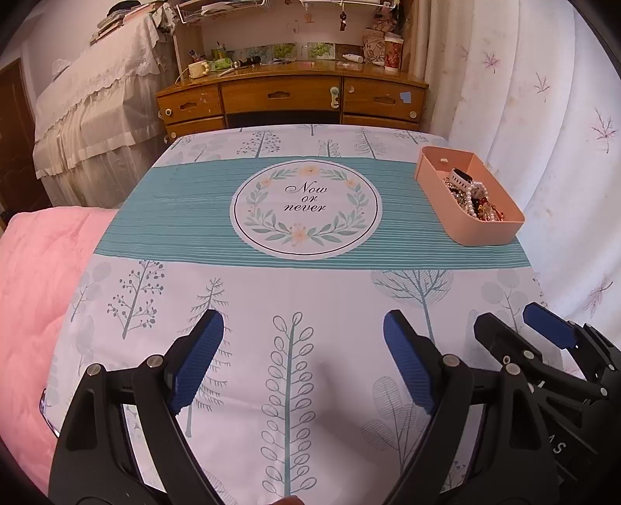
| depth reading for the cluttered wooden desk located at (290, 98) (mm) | 829 |
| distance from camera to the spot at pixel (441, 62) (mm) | 570 |
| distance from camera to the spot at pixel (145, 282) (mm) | 240 |
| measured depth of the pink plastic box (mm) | 231 |
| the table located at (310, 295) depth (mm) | 229 |
